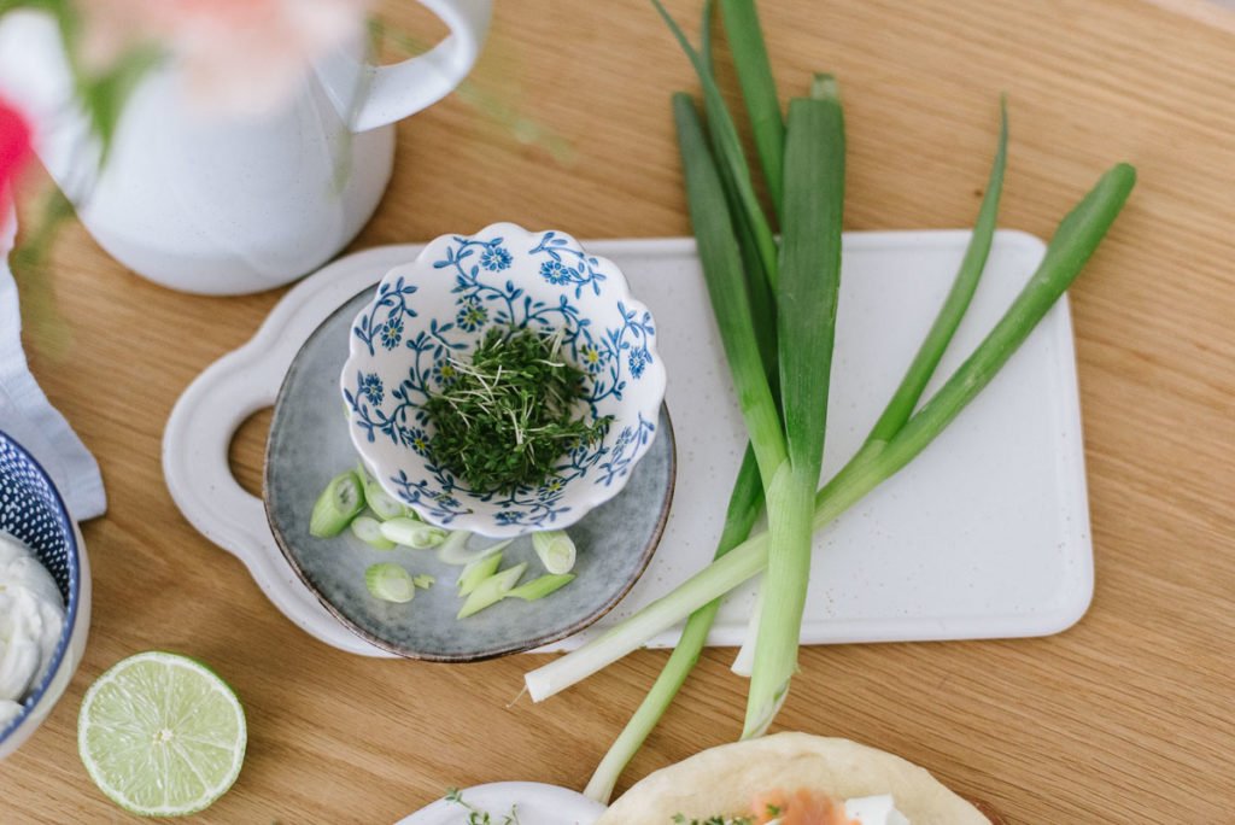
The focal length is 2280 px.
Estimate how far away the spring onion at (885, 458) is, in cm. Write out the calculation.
Edges: (535, 700), (1134, 181)
Actual size ≈ 26.7 cm
Size in the image = √((1134 - 535)² + (700 - 181)²) = 793 px
Distance from the camera = focal length · actual size / size in the image = 2280 · 26.7 / 793 = 76.8 cm
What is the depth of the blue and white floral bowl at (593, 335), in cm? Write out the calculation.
Edges: (340, 379), (667, 379)
Actual size ≈ 10.6 cm
Size in the image = 667 - 340 = 327 px
Distance from the camera = focal length · actual size / size in the image = 2280 · 10.6 / 327 = 73.9 cm
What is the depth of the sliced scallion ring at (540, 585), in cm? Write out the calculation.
Edges: (514, 598), (571, 573)
Actual size ≈ 2.0 cm
Size in the image = √((571 - 514)² + (598 - 573)²) = 62 px
Distance from the camera = focal length · actual size / size in the image = 2280 · 2.0 / 62 = 73.5 cm
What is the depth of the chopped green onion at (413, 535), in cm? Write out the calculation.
Edges: (379, 526), (444, 540)
Actual size ≈ 2.2 cm
Size in the image = √((444 - 379)² + (540 - 526)²) = 66 px
Distance from the camera = focal length · actual size / size in the image = 2280 · 2.2 / 66 = 76.0 cm
